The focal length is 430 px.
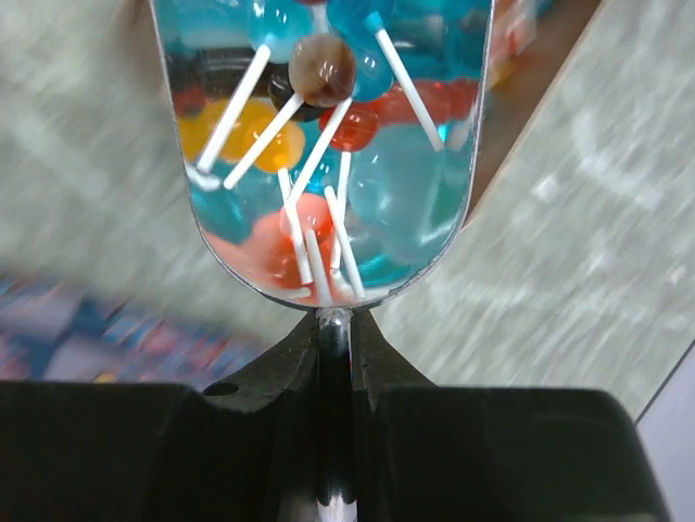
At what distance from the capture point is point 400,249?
102mm

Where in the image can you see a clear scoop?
(326, 141)

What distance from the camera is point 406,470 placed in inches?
1.18

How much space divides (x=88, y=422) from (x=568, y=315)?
1.307 ft

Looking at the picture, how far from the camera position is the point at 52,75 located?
0.198 metres

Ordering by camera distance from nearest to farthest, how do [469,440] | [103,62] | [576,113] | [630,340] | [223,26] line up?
[469,440] < [223,26] < [103,62] < [576,113] < [630,340]

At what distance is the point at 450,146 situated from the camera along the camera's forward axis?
0.319 ft

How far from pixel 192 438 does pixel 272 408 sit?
0.64 inches

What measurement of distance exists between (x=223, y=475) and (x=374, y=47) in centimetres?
8.4

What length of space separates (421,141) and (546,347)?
0.334 m

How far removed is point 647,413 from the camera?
0.469 metres

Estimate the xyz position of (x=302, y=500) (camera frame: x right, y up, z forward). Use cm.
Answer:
(-0.9, -4.2, 7.4)

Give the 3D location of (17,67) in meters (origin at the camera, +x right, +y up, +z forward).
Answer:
(-0.155, 0.087, 0.194)

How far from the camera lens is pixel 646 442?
471mm

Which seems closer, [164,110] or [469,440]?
[469,440]

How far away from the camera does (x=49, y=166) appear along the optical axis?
211 millimetres

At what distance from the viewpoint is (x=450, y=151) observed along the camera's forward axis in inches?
3.84

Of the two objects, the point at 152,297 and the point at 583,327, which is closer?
the point at 152,297
